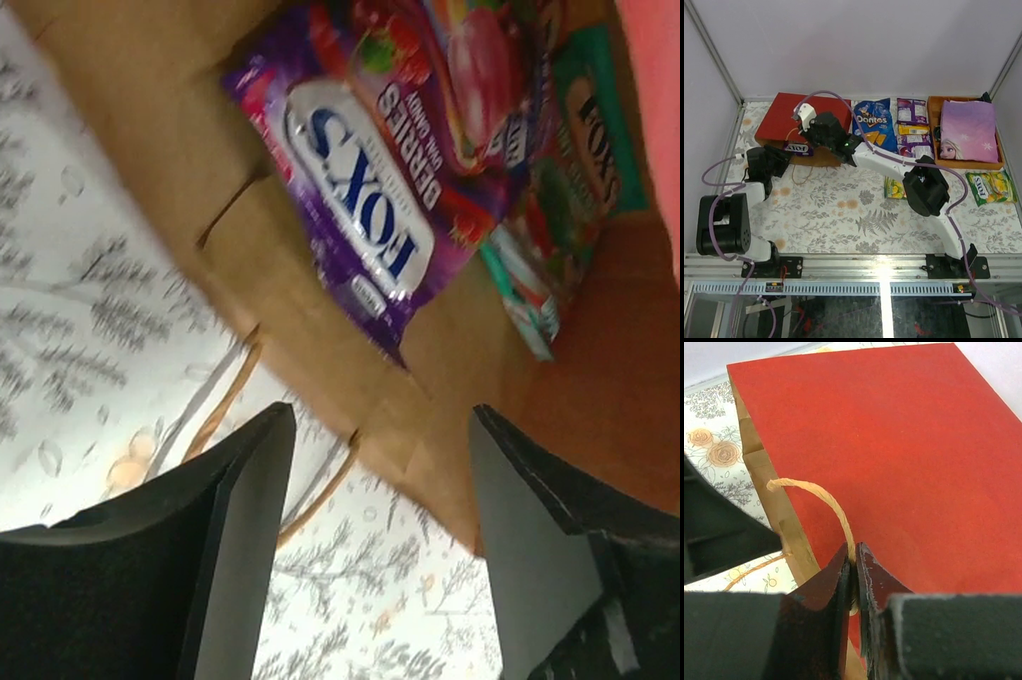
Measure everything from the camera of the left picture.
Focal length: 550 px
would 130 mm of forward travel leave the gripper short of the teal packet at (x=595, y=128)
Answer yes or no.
yes
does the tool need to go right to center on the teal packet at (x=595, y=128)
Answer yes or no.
yes
